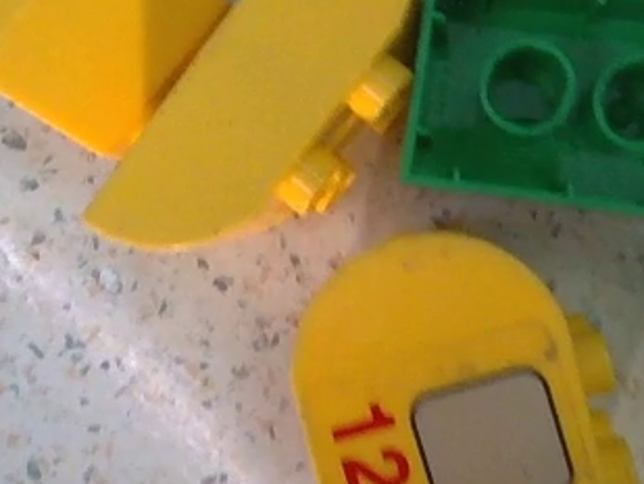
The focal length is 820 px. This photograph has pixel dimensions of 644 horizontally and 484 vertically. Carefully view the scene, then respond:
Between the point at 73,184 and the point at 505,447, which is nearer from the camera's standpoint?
the point at 505,447

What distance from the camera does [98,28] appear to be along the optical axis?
122mm

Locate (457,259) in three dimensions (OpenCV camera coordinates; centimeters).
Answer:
(1.8, 0.2, 10.6)

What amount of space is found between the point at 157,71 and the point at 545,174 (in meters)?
0.061

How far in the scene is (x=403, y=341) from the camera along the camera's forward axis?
0.108 metres

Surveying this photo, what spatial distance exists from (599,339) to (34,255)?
99 mm

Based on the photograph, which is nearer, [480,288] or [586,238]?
[480,288]

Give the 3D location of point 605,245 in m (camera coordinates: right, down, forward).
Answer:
(0.047, 0.001, 0.133)

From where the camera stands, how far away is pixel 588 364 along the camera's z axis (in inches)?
4.23

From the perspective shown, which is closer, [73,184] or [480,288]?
[480,288]

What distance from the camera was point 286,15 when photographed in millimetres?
109

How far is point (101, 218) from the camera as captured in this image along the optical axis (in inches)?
4.51

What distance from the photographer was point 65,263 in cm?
14.9

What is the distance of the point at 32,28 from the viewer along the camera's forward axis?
11.8 centimetres

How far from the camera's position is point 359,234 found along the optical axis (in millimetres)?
140

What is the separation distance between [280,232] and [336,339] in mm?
37

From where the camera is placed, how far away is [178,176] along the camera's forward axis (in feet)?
0.370

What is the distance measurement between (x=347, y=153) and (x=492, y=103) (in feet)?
0.093

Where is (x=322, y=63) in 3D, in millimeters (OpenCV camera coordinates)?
(0, -23, 109)

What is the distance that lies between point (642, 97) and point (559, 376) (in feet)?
0.139
